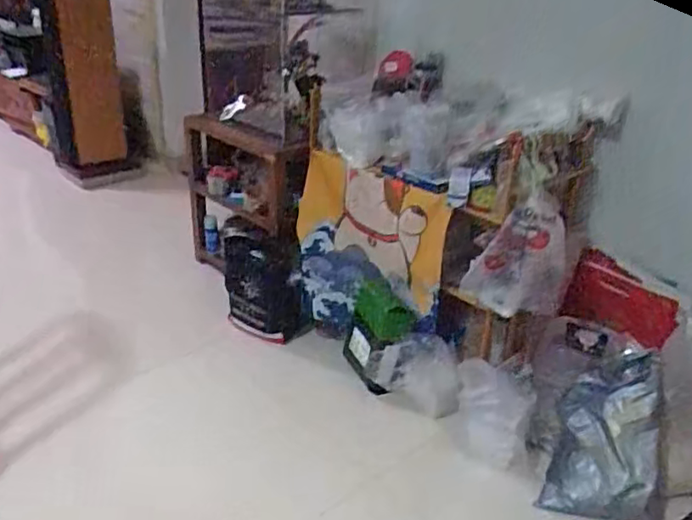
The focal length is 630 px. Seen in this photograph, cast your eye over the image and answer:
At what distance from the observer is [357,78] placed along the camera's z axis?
6.080ft

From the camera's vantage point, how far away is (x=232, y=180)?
7.393ft

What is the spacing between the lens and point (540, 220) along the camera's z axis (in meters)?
1.504

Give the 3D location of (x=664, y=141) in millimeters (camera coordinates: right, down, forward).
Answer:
(776, -288, 1542)

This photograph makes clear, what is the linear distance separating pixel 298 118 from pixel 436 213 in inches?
26.13

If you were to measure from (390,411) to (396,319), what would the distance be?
26.3 cm

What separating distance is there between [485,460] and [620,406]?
1.154 feet

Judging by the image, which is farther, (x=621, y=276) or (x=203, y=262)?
(x=203, y=262)

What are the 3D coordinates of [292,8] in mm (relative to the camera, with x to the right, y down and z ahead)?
(-174, -818, 2046)

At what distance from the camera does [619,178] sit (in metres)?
1.597

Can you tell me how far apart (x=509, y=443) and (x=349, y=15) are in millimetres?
1407

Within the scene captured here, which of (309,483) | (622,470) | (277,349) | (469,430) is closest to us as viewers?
(622,470)

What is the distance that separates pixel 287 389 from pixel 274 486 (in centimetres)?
28.6

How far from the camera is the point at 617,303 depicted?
1644 mm

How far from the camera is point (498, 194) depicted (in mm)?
1547

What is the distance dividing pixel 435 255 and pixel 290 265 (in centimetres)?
52.0

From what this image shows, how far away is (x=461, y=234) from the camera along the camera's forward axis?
1.669 metres

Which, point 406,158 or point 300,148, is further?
point 300,148

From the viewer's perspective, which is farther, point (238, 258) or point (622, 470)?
point (238, 258)

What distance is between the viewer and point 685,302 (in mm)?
1545

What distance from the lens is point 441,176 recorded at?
165.6 cm

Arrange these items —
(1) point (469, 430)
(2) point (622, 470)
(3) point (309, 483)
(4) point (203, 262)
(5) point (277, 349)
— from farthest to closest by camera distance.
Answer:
(4) point (203, 262)
(5) point (277, 349)
(3) point (309, 483)
(1) point (469, 430)
(2) point (622, 470)

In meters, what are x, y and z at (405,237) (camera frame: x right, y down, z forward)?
(0.171, -0.065, 1.806)
